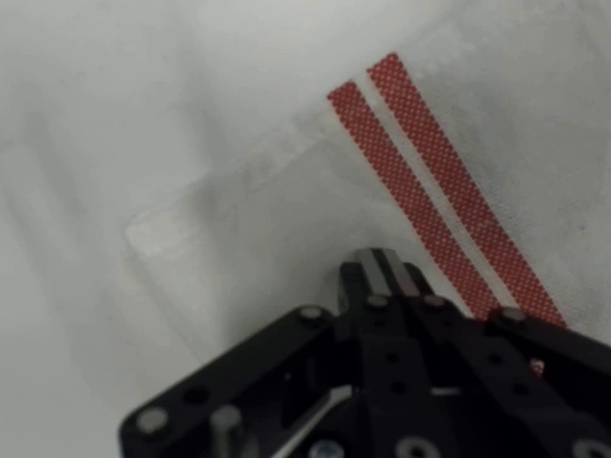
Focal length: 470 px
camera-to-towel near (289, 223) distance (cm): 18.2
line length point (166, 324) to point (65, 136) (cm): 9.1
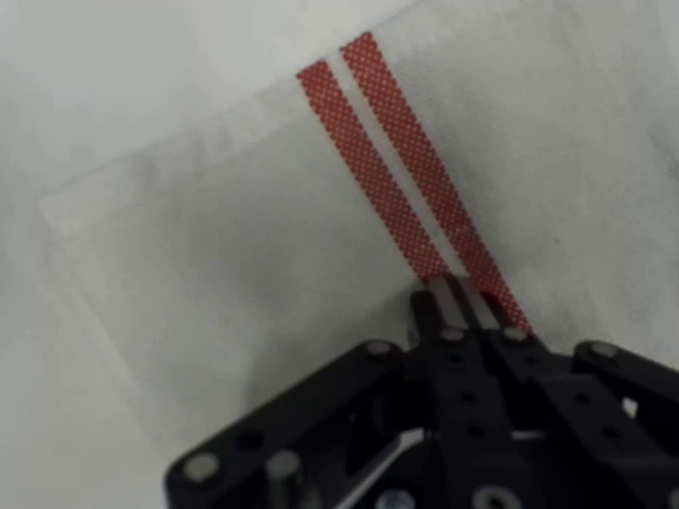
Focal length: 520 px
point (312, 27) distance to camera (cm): 16.6
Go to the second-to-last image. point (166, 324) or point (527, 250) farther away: point (166, 324)
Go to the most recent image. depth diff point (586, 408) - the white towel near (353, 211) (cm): -7.4
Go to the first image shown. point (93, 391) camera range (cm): 22.9
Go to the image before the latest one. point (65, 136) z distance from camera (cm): 18.9
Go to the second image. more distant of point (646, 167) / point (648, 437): point (646, 167)
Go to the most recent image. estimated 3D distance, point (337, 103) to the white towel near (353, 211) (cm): 3.4
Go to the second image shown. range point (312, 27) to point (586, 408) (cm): 13.5
